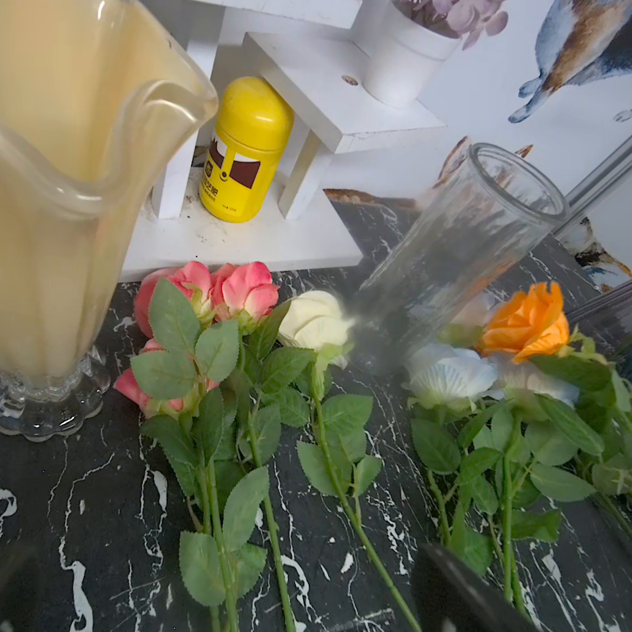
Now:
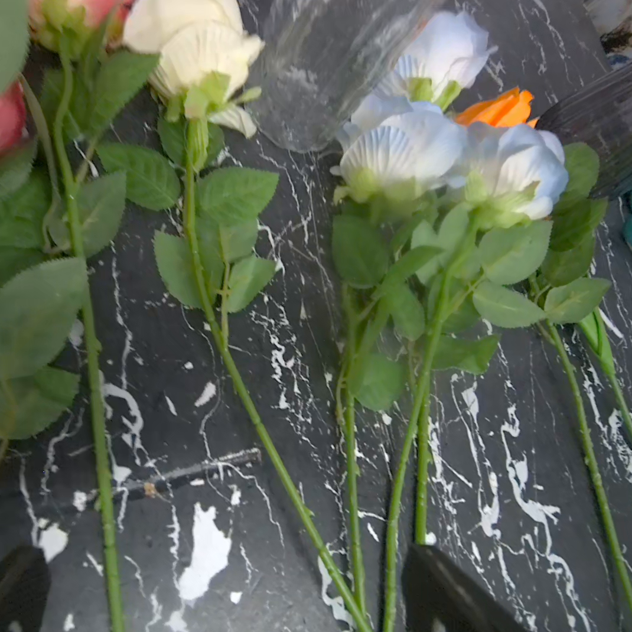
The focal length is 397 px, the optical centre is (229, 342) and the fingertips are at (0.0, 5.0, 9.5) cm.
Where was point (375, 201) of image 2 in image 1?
[440, 409]
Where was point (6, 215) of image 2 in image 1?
[219, 440]
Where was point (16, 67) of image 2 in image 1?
[234, 361]
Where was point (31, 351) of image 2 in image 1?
[239, 532]
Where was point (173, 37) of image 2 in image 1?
[304, 326]
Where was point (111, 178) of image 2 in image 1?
[269, 409]
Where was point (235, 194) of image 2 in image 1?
[346, 412]
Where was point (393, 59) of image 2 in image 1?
[440, 328]
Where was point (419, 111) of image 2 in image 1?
[462, 356]
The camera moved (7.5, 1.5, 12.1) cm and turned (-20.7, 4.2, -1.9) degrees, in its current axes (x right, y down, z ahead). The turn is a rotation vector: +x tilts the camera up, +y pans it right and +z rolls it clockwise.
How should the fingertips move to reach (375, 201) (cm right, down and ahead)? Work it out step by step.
Match in image 1: (440, 409)
Lens distortion: small, but non-square pixels can throw off triangulation
Depth ≈ 26.3 cm
Right of the camera ≈ 9.7 cm
Down from the camera ≈ -8.7 cm
From the fingertips = (right, down, depth) - fingertips = (9.7, -8.7, 26.3) - (0.0, 5.0, 9.5) = (9.7, -13.7, 16.8) cm
Between the fingers? no
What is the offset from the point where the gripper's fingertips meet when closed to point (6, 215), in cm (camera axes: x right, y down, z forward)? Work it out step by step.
Match in image 1: (219, 440)
Lens distortion: small
Corrected for the turn = (219, 440) rotated by (20.7, -4.2, 1.9) degrees = (189, 294)
Parallax in x = 189 - 6 = 183 px
Pixels from centre = 189 - 229 = -40 px
Depth = (focal length · move right - pixels from centre · move ahead) / parallax = (397 · 7.5 - (-40) · 12.1) / 183 = (2977.5 - (-484)) / 183 = 3461.5 / 183 = 18.9 cm
Right of the camera ≈ -10.6 cm
Down from the camera ≈ -5.7 cm
From the fingertips = (right, down, depth) - fingertips = (-10.6, -5.7, 18.9) - (0.0, 5.0, 9.5) = (-10.6, -10.7, 9.4) cm
Between the fingers? no
